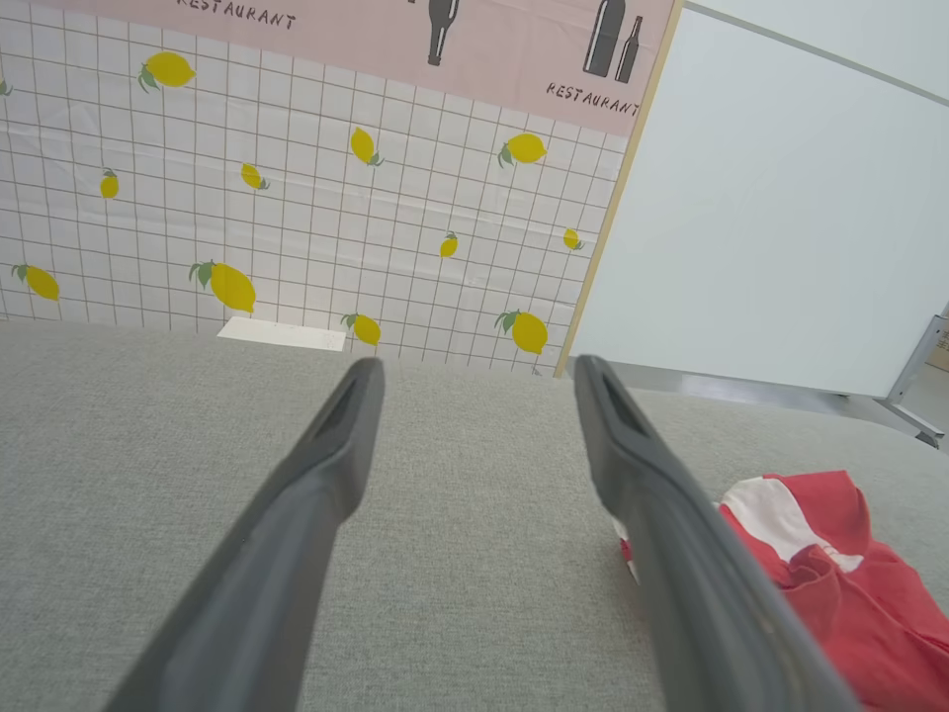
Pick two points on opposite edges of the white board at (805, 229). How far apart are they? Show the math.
Physical span ≈ 74.7 cm
Edges: (754, 379), (859, 73)
Span in the image = √((859 − 754)² + (379 − 73)²) = 324 px
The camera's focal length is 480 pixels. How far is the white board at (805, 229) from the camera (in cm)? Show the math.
Depth = focal length × physical span ÷ span in the image = 480 × 74.7 ÷ 324 = 110.7 cm
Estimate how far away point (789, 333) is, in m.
1.257
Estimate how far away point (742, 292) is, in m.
1.182
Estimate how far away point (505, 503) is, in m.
0.304
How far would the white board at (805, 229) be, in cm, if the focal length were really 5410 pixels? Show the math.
Depth = focal length × physical span ÷ span in the image = 5410 × 74.7 ÷ 324 = 1247.3 cm
